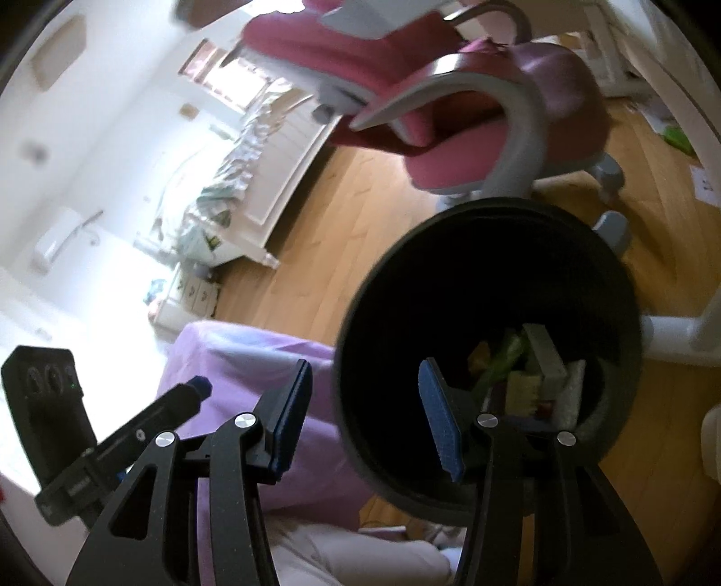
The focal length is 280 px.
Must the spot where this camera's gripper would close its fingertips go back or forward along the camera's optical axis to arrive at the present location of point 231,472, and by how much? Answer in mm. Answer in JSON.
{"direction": "back", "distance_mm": 73}

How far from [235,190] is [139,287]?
195.4cm

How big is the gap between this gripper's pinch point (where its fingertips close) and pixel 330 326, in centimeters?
99.8

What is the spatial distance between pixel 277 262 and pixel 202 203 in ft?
2.10

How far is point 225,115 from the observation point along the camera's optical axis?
3.04 m

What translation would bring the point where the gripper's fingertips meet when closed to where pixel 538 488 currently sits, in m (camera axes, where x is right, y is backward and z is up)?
(0.053, 0.072, -0.021)

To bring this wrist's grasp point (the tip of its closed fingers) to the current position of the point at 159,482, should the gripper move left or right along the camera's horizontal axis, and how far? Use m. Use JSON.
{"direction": "left", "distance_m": 0.055}

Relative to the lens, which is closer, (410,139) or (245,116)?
(410,139)

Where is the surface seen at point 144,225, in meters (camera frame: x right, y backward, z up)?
(-2.680, -2.582, 0.943)

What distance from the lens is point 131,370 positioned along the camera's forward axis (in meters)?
1.43

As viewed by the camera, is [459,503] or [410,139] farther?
[410,139]

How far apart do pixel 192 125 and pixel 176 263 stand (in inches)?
78.61

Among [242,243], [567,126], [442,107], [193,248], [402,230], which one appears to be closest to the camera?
[567,126]

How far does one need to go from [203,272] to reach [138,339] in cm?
107.4

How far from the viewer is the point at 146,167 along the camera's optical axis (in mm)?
2482

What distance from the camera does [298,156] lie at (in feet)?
5.97

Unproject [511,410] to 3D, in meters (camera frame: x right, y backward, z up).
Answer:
(0.207, -0.322, -0.150)

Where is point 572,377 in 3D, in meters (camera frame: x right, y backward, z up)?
(0.277, -0.278, -0.099)

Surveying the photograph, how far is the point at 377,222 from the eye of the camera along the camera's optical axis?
119.9 cm

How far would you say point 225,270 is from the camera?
2.89m

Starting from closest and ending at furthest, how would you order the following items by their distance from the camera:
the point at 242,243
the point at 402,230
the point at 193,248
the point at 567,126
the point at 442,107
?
the point at 567,126, the point at 442,107, the point at 402,230, the point at 242,243, the point at 193,248

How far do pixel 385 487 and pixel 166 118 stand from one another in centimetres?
446.1

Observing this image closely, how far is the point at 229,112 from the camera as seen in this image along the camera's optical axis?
302.8cm

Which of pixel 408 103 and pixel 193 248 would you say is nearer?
pixel 408 103

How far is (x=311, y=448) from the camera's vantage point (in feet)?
1.02

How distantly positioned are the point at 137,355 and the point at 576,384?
266.3 centimetres

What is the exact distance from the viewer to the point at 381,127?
443mm
